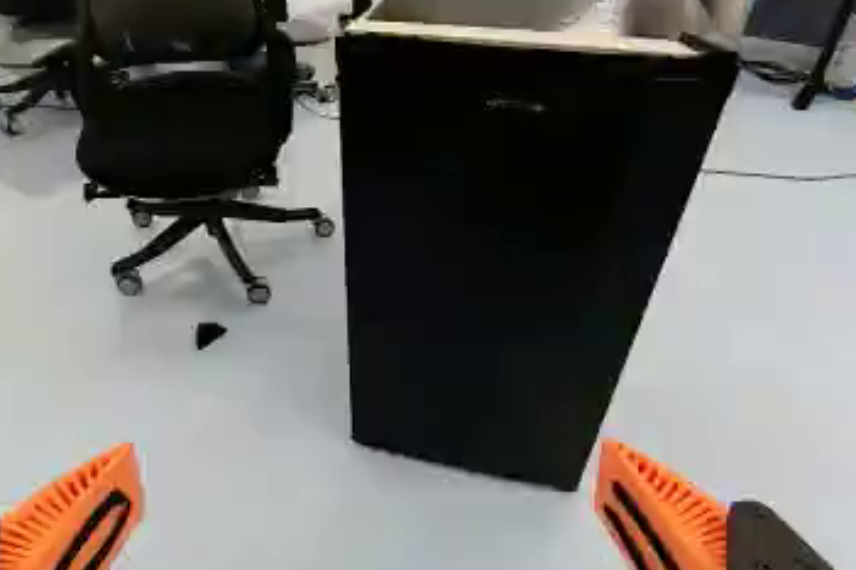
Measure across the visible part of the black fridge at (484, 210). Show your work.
Real size ≈ 44.9 cm
Edge pixels: (343, 180), (669, 251)
Size in pixels = √((669 − 343)² + (251 − 180)²) = 334 px
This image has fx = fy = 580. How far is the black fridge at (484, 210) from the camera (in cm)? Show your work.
Depth = focal length × real size / size in pixels = 580 × 44.9 / 334 = 78.0 cm
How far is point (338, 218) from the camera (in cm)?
190.5
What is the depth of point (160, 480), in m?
1.147
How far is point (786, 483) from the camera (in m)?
1.126
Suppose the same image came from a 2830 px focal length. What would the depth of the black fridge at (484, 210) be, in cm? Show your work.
Depth = focal length × real size / size in pixels = 2830 × 44.9 / 334 = 380.4 cm
